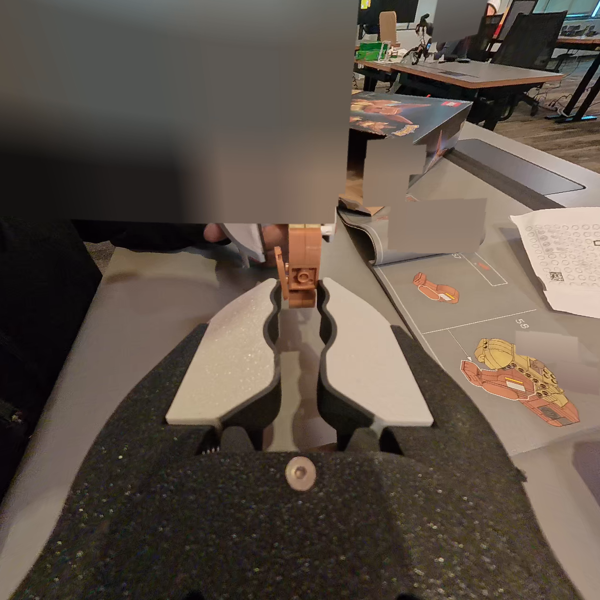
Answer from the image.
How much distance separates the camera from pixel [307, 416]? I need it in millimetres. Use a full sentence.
The distance between the camera and pixel [307, 416] comes out to 182 millimetres.
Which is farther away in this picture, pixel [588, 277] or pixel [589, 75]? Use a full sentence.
Of the pair pixel [588, 277] and pixel [589, 75], the one farther out is pixel [589, 75].
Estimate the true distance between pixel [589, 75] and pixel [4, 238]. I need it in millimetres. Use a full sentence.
Pixel [4, 238] lies at a distance from pixel [589, 75] of about 5386 millimetres.
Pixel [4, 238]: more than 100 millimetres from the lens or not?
yes
